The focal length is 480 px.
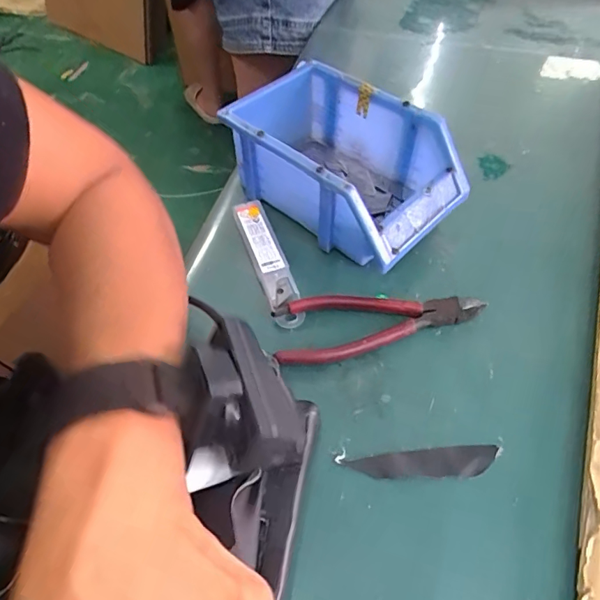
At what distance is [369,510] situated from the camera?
10.86 inches

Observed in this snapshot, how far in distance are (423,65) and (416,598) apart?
63.7cm

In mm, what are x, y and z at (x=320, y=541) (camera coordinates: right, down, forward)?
(12, 136, 269)

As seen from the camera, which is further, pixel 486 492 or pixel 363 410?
pixel 363 410

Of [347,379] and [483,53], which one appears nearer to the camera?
[347,379]

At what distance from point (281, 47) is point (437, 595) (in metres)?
0.637

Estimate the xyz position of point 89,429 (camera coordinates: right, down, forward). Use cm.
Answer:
(-7.8, 4.8, 17.8)

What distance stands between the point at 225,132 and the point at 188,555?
1.560m

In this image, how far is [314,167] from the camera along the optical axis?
1.151 feet

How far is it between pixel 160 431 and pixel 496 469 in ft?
0.678

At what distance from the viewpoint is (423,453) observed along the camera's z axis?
0.969ft

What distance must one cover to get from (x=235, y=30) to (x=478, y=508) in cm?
68.1

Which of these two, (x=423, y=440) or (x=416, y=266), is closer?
(x=423, y=440)

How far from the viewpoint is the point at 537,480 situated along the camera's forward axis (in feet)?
0.926

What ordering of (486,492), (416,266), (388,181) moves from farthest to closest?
(388,181)
(416,266)
(486,492)

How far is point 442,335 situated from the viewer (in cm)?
34.6

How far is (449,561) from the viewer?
0.848 ft

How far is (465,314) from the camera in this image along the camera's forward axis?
35.1 centimetres

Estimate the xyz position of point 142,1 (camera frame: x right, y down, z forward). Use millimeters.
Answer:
(-615, -1168, 1862)

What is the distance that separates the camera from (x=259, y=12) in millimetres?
641

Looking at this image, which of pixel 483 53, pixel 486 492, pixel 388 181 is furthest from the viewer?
pixel 483 53

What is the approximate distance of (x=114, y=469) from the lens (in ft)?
0.563

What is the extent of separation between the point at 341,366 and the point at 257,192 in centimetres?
18.4
